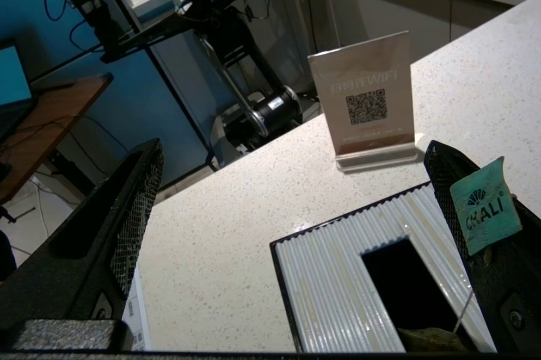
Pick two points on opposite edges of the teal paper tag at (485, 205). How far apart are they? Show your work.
True size ≈ 1.9 cm
Opposite edges: (475, 171), (496, 241)
Size in pixels = √((496 − 475)² + (241 − 171)²) = 73 px
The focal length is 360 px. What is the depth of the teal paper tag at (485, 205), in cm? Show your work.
Distance from the camera = focal length × true size ÷ size in pixels = 360 × 1.9 ÷ 73 = 9.4 cm
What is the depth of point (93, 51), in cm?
137.2
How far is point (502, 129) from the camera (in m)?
0.423
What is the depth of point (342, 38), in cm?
142.3
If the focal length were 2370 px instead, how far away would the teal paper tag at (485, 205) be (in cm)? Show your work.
Distance from the camera = focal length × true size ÷ size in pixels = 2370 × 1.9 ÷ 73 = 61.7 cm
